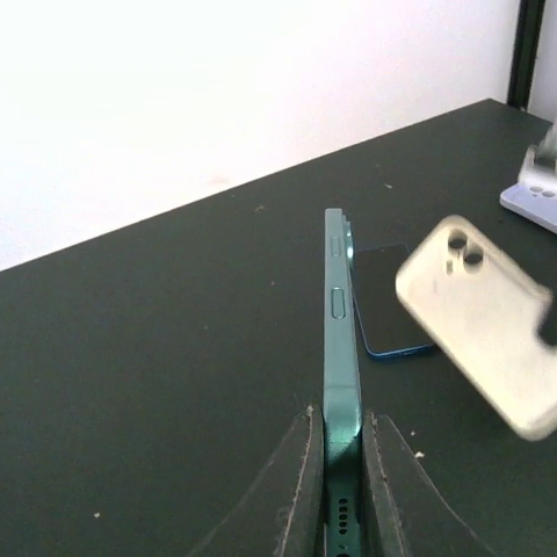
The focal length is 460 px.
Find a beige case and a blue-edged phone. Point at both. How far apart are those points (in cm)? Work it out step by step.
Beige case: pixel (474, 301), depth ≈ 33.1 cm
Blue-edged phone: pixel (391, 333), depth ≈ 41.9 cm
Difference in the image plane ≈ 6.0 cm
Depth difference = 41.9 − 33.1 = 8.8 cm
Total distance = √(difference in the image plane² + depth difference²) = √(6.0² + 8.8²) = 10.7 cm
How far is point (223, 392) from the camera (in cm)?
39.7
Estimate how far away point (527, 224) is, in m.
0.526
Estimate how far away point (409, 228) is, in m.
0.545
